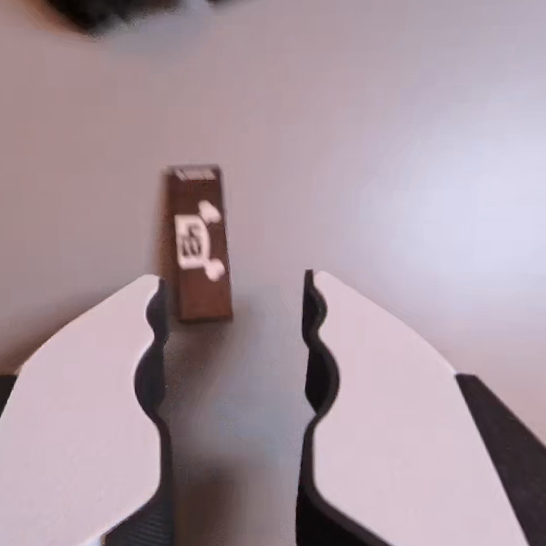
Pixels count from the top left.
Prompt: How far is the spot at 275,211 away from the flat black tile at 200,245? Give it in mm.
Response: Approx. 27 millimeters.

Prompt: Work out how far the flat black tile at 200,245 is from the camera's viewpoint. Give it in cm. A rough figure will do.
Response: Approx. 16 centimeters.

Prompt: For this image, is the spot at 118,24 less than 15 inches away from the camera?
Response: Yes.

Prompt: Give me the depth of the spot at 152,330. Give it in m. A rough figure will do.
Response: Approx. 0.10 meters.

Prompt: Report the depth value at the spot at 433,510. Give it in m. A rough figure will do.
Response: Approx. 0.07 meters.

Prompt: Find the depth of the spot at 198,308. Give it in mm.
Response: Approx. 161 millimeters.

